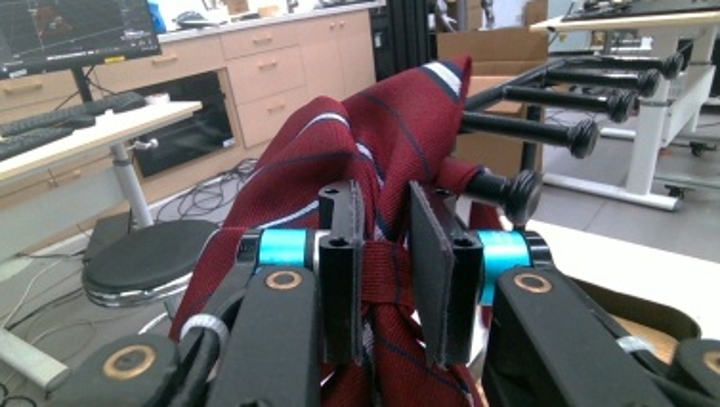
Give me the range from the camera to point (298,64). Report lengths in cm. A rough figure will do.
Roughly 278cm.
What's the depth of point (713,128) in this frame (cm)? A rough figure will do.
Roughly 219cm.
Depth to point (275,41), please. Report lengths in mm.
Roughly 2619mm.
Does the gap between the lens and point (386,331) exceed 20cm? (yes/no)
No.
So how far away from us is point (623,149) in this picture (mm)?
Roughly 2145mm.
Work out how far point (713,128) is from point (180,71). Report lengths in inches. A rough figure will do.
Roughly 111in.
